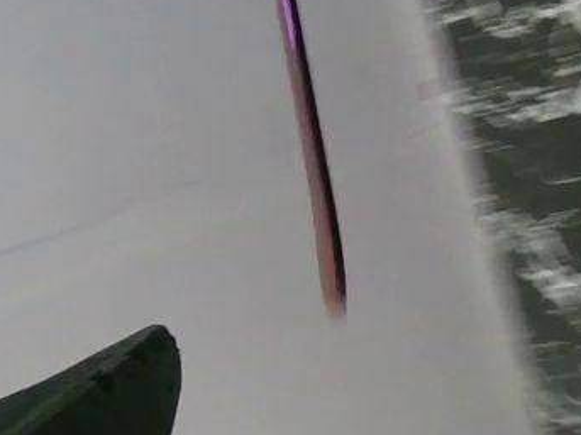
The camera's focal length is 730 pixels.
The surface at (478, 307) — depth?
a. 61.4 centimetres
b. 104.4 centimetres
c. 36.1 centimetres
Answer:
a
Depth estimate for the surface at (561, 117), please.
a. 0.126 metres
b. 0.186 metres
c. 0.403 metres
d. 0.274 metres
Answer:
c
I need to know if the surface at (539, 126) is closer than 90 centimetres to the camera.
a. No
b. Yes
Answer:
b
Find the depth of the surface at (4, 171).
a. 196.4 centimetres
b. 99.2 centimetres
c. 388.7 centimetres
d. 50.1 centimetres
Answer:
d
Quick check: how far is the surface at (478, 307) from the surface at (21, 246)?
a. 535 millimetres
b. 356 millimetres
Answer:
b
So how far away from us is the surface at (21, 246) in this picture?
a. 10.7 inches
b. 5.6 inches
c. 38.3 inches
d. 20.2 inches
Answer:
d
